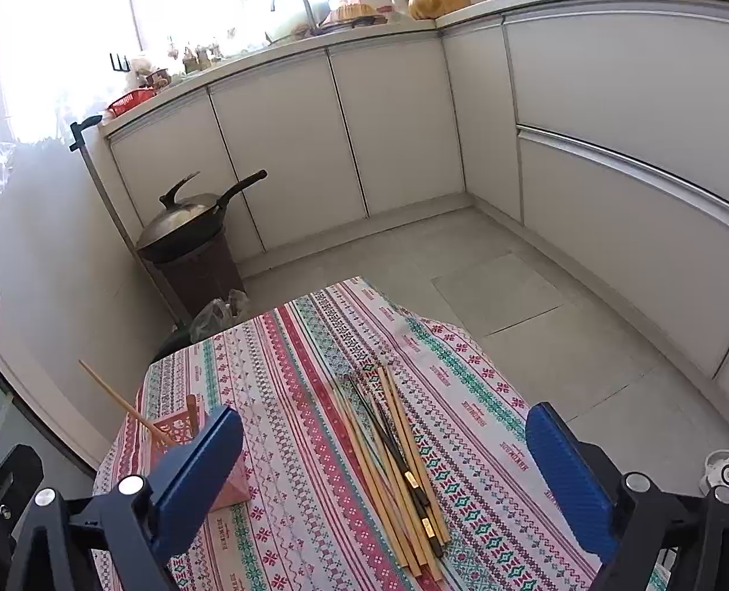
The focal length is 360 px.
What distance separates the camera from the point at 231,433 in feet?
0.32

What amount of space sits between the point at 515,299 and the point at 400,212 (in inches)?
23.82

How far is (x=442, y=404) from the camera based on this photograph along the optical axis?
14.94 inches

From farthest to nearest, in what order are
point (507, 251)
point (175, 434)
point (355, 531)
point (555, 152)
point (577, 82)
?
point (507, 251)
point (555, 152)
point (577, 82)
point (175, 434)
point (355, 531)

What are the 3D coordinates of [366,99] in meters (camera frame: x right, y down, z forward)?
(-0.001, -0.656, 1.060)

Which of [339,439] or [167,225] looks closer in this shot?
[339,439]

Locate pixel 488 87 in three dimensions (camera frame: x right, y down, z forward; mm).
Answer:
(354, -620, 875)

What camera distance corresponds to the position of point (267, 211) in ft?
3.92

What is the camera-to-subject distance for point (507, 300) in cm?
88.3

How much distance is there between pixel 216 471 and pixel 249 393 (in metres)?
0.40

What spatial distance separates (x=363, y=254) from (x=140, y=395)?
2.934ft

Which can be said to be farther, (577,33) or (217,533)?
(577,33)

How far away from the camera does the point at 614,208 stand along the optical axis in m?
0.60

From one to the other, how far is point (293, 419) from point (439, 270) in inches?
30.19

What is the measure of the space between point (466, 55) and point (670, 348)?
99.9 cm

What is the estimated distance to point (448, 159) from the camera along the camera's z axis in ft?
4.05

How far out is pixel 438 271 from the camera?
3.505 ft

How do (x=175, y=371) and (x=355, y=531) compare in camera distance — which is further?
(x=175, y=371)

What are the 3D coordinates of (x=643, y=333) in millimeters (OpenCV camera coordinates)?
(645, 81, 636)

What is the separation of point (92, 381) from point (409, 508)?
0.74 meters

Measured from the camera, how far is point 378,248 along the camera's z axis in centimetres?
127.8

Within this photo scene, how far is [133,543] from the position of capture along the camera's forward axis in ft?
0.15

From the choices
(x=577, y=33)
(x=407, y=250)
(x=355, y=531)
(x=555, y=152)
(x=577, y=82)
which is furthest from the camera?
(x=407, y=250)
